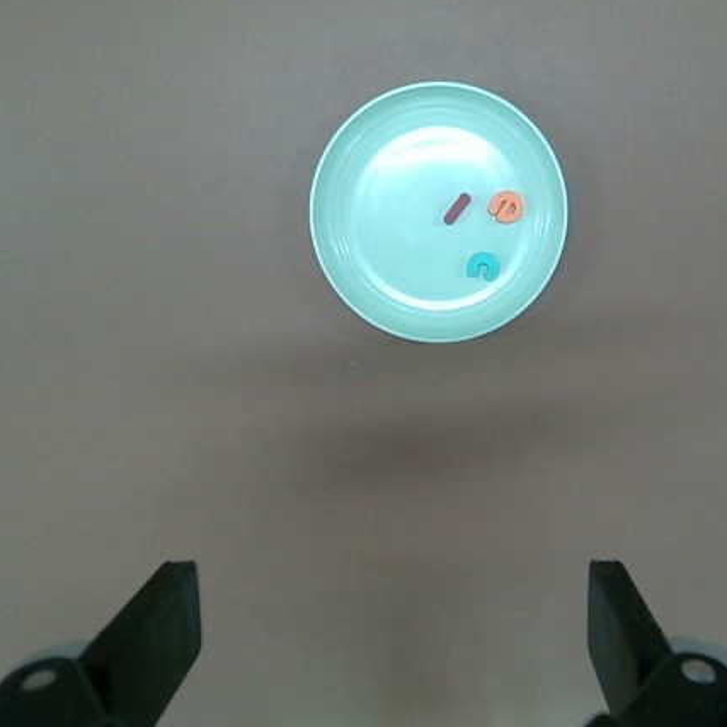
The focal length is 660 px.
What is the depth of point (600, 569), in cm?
14.0
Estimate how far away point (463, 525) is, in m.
0.580
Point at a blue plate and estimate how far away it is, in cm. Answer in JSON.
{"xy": [438, 189], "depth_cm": 52.2}
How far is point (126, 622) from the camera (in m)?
0.121
